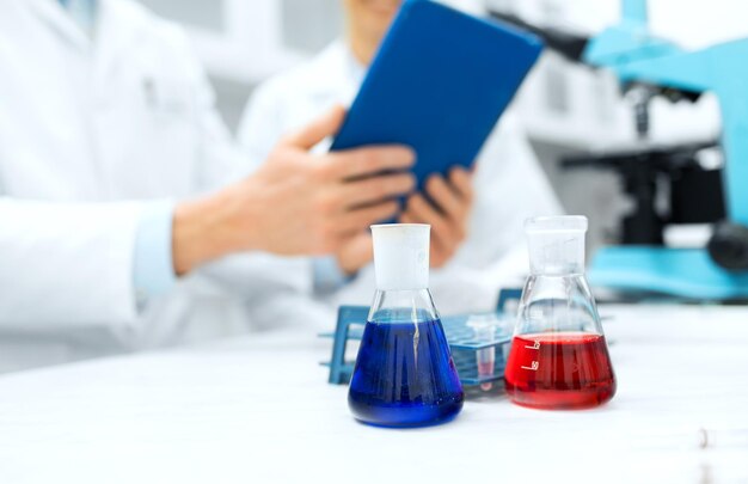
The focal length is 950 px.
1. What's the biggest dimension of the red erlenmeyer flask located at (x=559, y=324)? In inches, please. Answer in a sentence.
Lengthwise, the red erlenmeyer flask located at (x=559, y=324) comes in at around 4.4 inches.
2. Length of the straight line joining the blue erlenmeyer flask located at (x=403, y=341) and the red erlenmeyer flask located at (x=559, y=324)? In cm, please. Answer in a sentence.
The straight-line distance between the blue erlenmeyer flask located at (x=403, y=341) and the red erlenmeyer flask located at (x=559, y=324) is 11.2 centimetres.
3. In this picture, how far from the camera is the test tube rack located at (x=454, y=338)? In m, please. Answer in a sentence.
The test tube rack located at (x=454, y=338) is at a depth of 0.586 metres.
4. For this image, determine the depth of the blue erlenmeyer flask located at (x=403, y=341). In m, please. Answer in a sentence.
In camera coordinates, the blue erlenmeyer flask located at (x=403, y=341) has a depth of 0.513 metres.
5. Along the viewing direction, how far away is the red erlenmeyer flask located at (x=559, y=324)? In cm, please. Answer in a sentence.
The distance between the lens and the red erlenmeyer flask located at (x=559, y=324) is 57.1 centimetres.
